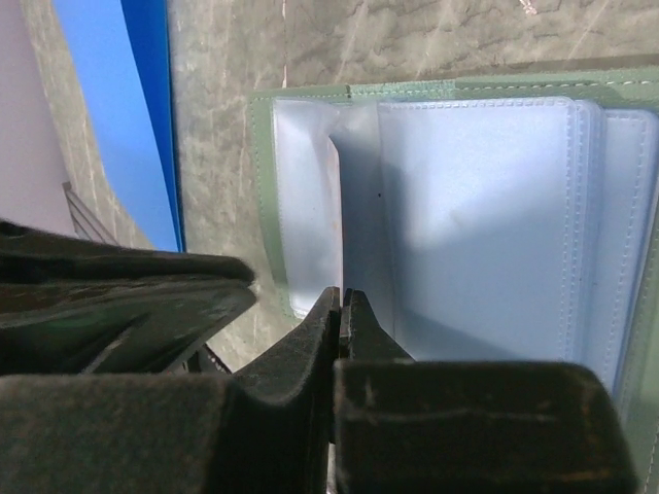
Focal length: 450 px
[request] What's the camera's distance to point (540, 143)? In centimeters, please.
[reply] 9.7 centimeters
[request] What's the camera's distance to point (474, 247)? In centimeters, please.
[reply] 11.8 centimeters
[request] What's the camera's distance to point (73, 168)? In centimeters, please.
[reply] 56.6 centimeters
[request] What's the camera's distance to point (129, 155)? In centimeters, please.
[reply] 33.1 centimeters
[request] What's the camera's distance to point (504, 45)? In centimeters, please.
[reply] 10.2 centimeters
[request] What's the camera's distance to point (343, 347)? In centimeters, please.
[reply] 9.4 centimeters
